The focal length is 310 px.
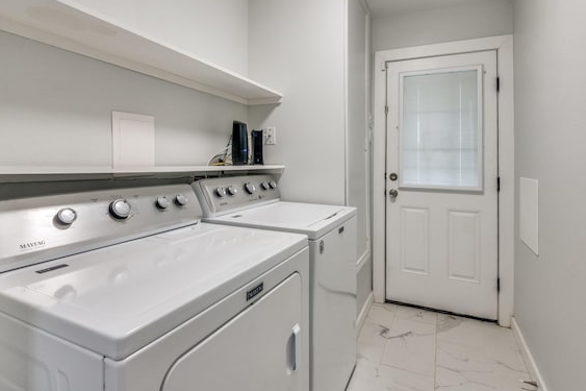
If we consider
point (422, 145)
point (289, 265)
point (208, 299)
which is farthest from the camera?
point (422, 145)

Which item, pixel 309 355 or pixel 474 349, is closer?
pixel 309 355

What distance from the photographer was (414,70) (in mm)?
2433

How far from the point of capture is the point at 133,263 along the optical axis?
2.87ft

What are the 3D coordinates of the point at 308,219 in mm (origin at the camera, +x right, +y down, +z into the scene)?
(74, 109, 1396)

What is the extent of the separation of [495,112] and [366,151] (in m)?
0.99

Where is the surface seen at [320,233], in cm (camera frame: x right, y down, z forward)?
(11, 15, 121)

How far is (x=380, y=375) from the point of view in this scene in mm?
1745

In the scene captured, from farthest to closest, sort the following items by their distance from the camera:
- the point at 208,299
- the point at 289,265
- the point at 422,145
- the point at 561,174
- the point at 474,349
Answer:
the point at 422,145, the point at 474,349, the point at 561,174, the point at 289,265, the point at 208,299

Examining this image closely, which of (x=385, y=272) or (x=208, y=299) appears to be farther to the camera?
(x=385, y=272)

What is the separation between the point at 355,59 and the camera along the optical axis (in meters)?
2.07

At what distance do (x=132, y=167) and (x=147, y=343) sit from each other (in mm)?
795

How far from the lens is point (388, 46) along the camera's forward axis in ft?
8.26

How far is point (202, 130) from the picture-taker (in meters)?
1.80

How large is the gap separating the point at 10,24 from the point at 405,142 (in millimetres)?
2370

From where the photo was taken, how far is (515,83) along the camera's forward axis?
2.07 meters

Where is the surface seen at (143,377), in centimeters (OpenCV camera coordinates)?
(-26, 31, 54)

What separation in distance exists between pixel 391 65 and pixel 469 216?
4.53ft

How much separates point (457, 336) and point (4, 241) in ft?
8.04

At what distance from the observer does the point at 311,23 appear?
1929 mm

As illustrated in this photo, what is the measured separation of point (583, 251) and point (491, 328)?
55.2 inches

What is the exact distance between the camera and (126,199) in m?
1.15

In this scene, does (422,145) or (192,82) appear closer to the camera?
(192,82)
